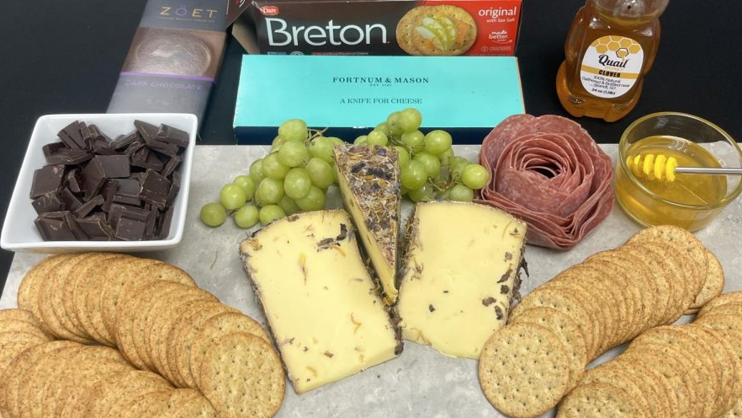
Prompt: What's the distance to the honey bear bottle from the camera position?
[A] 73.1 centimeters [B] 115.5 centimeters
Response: A

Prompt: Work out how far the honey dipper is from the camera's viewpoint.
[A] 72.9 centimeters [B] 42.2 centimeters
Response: A

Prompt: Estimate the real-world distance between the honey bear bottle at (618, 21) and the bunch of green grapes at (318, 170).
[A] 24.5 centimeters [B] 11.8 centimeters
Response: A

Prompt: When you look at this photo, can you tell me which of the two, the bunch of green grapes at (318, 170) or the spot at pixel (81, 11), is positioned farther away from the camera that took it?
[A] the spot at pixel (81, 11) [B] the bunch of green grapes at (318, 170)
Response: A

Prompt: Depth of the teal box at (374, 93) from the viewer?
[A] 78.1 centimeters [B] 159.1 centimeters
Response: A

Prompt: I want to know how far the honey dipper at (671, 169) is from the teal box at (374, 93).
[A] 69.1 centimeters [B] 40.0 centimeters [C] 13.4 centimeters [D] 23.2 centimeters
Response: D

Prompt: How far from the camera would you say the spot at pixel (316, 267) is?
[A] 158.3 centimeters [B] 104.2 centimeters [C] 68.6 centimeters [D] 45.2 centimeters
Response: C

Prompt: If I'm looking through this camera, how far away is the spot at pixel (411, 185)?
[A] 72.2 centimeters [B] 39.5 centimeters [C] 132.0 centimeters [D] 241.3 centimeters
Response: A

